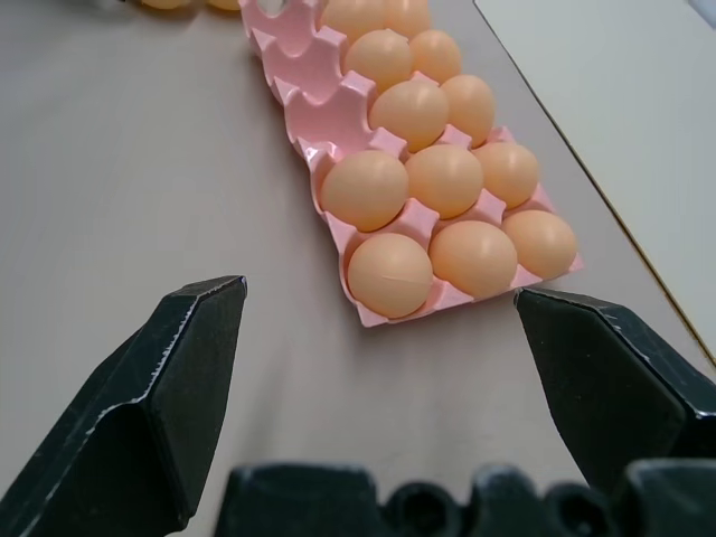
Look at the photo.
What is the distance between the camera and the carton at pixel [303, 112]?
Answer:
0.241 meters, roughly.
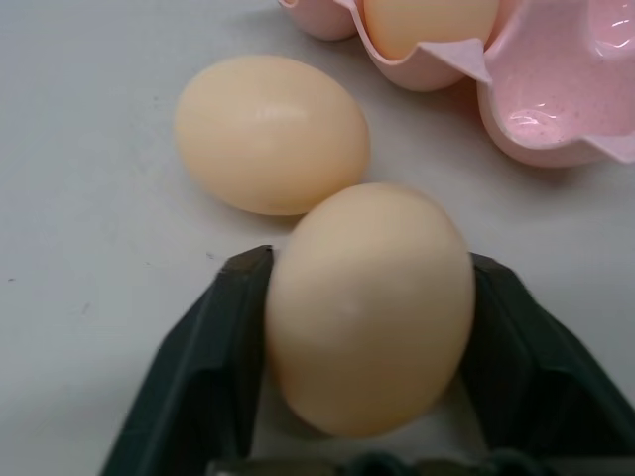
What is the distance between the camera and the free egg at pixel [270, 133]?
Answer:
0.084 meters, roughly.
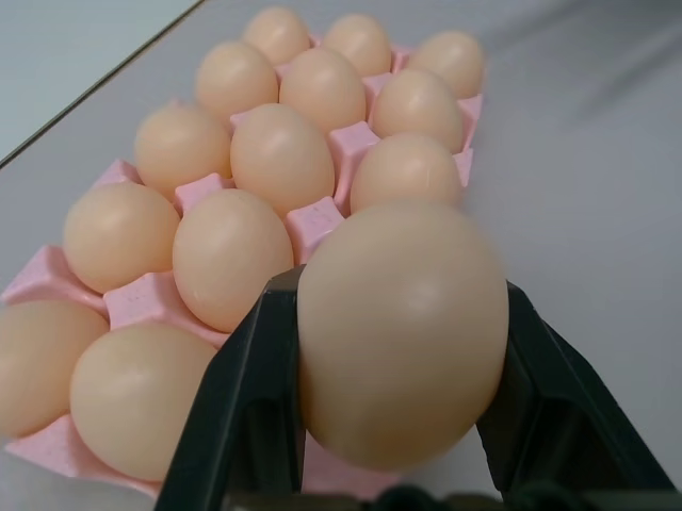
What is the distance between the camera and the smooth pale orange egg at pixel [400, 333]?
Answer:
0.062 meters, roughly.
